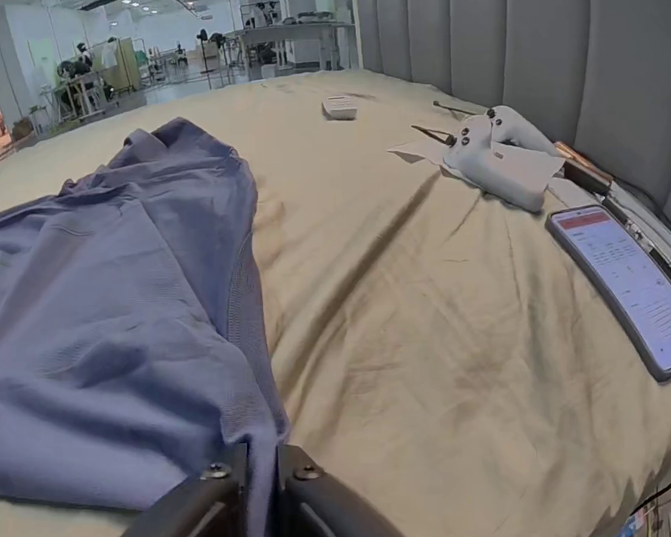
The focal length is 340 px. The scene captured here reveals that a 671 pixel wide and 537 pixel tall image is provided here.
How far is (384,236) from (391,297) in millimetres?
60

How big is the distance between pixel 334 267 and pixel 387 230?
59 mm

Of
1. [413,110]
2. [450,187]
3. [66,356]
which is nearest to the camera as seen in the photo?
[66,356]

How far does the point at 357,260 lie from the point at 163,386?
137mm

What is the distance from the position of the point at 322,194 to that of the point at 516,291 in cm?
17.1

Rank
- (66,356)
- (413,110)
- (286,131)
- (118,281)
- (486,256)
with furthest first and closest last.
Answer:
(413,110), (286,131), (486,256), (118,281), (66,356)

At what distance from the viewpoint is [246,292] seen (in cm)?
16.1

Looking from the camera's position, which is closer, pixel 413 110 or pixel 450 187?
pixel 450 187

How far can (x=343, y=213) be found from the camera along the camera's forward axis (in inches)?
10.26

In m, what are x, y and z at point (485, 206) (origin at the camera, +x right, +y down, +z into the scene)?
(0.133, -0.056, 0.281)

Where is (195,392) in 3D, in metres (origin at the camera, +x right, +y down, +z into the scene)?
(-0.052, 0.047, 0.113)

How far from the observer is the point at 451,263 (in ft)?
0.709

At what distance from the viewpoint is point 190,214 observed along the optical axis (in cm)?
22.3

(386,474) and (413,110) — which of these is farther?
(413,110)

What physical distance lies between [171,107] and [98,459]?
0.846m

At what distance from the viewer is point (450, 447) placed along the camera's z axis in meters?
0.122

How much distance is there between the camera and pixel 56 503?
0.082 meters

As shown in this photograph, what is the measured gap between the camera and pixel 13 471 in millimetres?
78

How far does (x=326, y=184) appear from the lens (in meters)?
0.302

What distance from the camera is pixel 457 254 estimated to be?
22.5cm

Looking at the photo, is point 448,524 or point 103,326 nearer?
point 448,524

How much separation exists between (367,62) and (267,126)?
2.216ft

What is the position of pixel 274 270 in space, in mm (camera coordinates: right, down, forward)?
(-37, 1, 205)
